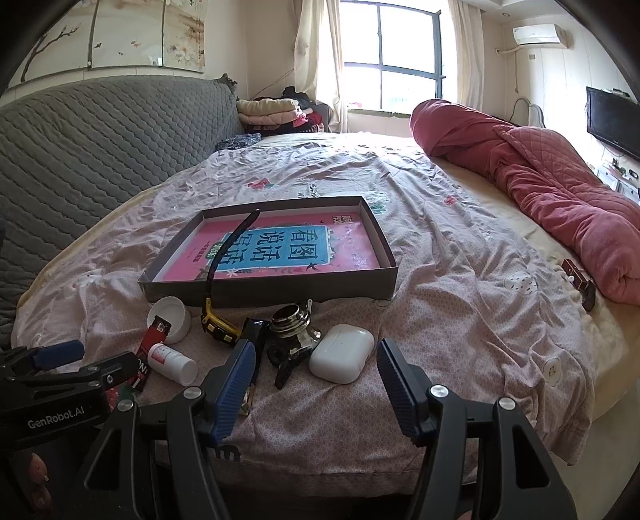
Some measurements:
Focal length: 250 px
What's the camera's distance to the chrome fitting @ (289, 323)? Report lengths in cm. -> 20.2 cm
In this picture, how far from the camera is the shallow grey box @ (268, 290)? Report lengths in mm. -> 244 mm
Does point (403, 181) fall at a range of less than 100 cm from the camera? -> Yes
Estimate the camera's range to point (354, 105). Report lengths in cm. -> 251.3 cm
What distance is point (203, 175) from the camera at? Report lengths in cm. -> 73.1 cm
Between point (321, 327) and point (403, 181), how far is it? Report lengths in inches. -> 21.6 in
